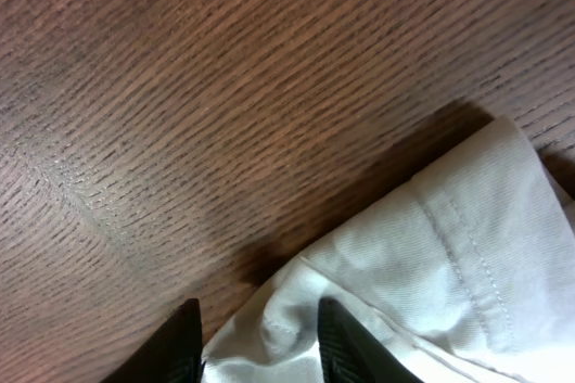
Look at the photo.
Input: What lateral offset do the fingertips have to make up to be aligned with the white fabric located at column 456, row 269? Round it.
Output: Right by 5 cm.
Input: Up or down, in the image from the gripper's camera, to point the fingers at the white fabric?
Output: Up.
